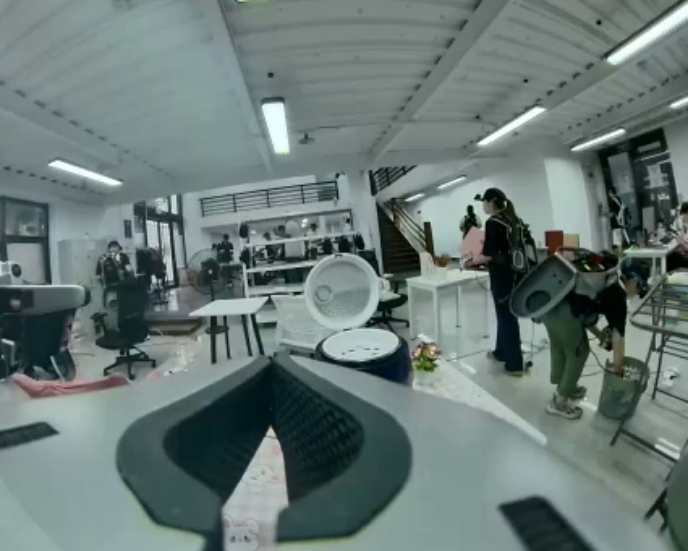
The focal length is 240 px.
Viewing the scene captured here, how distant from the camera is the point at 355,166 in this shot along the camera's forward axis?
4.316 meters

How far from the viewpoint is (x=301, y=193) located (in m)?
4.427

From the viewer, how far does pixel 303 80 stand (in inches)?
74.90

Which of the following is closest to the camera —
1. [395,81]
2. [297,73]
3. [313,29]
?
[313,29]

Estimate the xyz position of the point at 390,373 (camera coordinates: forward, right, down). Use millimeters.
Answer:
(644, 127, 253)

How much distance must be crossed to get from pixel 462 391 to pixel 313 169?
4205 millimetres

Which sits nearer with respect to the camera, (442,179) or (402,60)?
(402,60)

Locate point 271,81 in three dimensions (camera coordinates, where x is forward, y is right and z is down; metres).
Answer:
(1.799, -0.597, -1.823)

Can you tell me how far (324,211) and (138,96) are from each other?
3129 mm

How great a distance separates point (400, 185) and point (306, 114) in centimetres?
313.8

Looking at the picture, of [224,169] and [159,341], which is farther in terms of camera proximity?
[224,169]

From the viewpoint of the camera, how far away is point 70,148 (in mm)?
1465

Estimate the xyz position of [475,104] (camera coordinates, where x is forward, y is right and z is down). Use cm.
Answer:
(279.9, 191.0, -218.1)

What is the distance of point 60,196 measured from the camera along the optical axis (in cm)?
225.3

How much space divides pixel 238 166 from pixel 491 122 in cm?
422.2

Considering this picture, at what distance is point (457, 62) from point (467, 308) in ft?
10.761

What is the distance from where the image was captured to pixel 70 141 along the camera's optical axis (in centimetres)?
131.9

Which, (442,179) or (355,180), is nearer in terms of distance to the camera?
(355,180)

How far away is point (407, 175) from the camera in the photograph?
16.845 ft

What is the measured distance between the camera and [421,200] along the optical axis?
5498 mm

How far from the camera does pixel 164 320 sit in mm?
3573

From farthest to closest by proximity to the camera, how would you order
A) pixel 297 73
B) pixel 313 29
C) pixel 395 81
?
pixel 395 81 → pixel 297 73 → pixel 313 29

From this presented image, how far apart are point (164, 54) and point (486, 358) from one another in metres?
3.992
